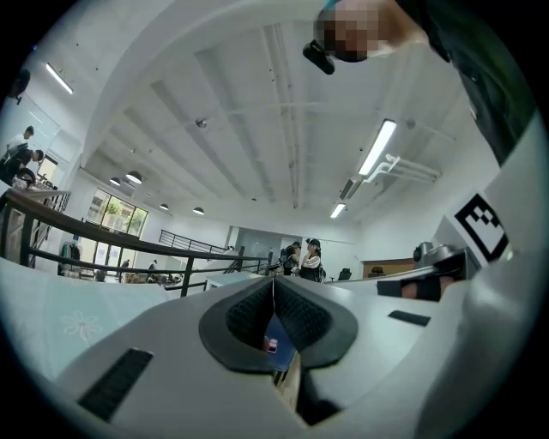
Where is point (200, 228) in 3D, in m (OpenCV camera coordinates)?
(-3.677, 0.686, 6.034)

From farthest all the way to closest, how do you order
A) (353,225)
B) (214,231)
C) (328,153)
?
1. (214,231)
2. (353,225)
3. (328,153)

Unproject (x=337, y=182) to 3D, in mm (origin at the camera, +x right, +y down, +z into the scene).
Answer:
(1831, -934, 3401)

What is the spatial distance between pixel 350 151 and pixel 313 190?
6.419 feet

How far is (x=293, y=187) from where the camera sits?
4.021 meters

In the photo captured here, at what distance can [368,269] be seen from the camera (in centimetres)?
402.7

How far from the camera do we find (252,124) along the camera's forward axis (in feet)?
7.773

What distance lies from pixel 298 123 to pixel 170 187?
21.345ft

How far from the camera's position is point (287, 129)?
7.022ft

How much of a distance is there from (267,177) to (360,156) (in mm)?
2806

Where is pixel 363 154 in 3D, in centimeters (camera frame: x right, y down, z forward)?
(189.0, -126.5, 225.1)

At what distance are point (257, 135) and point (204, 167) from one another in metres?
2.573

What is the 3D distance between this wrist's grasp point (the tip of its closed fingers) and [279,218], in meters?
5.710

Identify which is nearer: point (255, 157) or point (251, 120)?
point (251, 120)

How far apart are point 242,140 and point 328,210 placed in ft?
14.199

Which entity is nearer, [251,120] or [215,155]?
[251,120]

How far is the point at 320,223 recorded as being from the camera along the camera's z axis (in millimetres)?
5467

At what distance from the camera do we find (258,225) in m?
5.876

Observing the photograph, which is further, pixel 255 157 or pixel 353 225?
pixel 353 225

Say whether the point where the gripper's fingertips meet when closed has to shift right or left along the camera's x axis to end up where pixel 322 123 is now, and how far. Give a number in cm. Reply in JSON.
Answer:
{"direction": "right", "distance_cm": 85.5}

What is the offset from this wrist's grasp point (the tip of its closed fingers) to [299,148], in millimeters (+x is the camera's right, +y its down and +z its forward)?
(551, -1443, 2400)

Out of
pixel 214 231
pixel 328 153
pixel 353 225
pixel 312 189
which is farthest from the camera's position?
pixel 214 231

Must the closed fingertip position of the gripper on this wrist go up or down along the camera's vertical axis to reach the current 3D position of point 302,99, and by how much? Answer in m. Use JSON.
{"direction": "up", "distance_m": 1.821}

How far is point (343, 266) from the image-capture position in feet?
15.692

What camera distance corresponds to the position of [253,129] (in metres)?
2.480

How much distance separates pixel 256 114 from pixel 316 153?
150.6 cm

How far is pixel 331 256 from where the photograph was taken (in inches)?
196.51
